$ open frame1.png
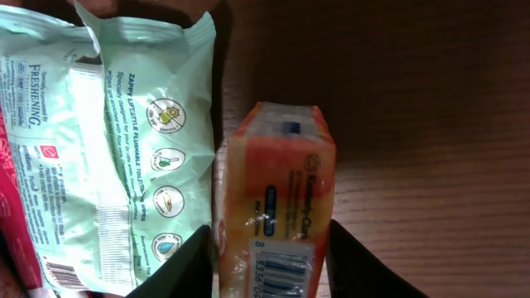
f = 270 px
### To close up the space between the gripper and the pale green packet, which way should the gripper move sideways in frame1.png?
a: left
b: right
a

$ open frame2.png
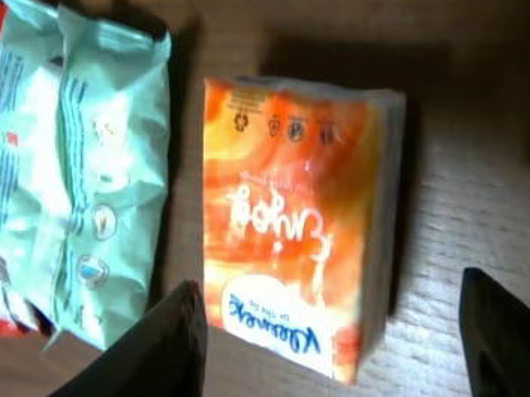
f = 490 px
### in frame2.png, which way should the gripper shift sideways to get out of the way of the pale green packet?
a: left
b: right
b

